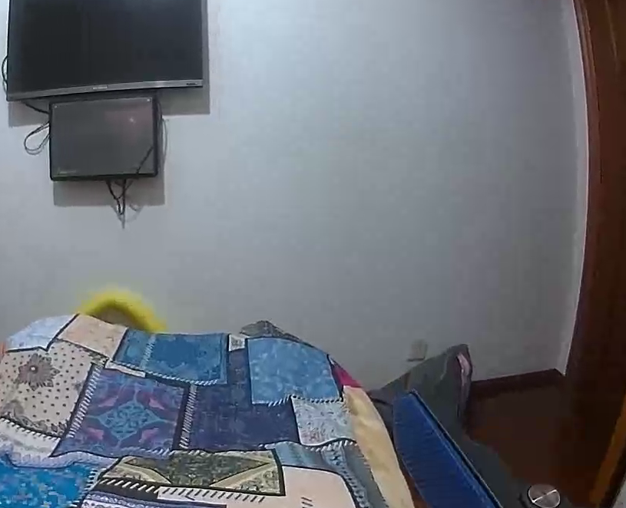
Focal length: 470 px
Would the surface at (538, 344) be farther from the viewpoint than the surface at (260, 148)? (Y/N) Y
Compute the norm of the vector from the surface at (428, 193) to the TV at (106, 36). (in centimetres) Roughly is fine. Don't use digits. one hundred thirty-five centimetres
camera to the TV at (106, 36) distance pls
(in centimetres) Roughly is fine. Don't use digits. one hundred forty-three centimetres
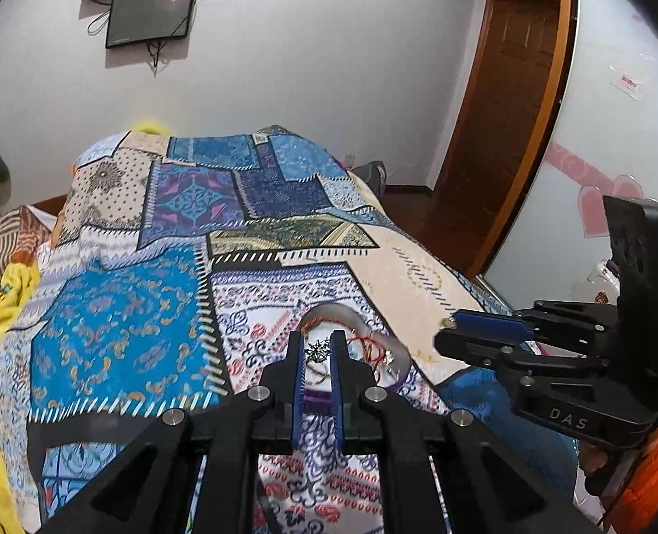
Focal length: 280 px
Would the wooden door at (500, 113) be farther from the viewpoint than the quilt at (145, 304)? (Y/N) Y
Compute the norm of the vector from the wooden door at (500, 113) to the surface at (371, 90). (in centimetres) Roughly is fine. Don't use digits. ninety-one centimetres
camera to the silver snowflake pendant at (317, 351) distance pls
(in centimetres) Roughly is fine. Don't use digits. twenty-two centimetres
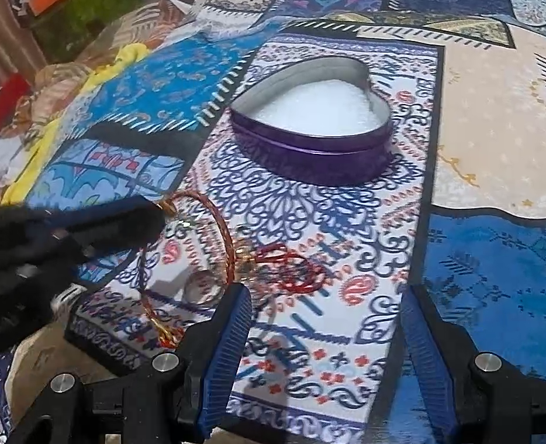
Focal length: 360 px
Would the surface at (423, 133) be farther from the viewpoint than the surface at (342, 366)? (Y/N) Y
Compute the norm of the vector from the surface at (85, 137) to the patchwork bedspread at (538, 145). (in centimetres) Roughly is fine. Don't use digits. thirty-eight centimetres
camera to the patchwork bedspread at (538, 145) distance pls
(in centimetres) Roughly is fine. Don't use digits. nineteen centimetres
